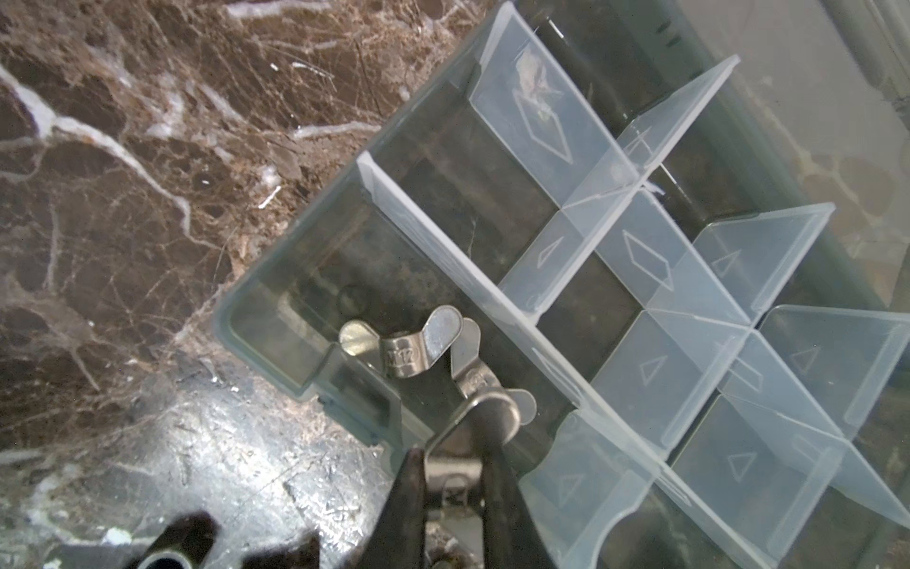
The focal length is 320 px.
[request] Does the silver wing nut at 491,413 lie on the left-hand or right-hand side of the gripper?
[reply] Right.
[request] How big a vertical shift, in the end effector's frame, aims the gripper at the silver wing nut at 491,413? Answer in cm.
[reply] 1.8 cm up.
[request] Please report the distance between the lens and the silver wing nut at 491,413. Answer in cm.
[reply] 8.9 cm.
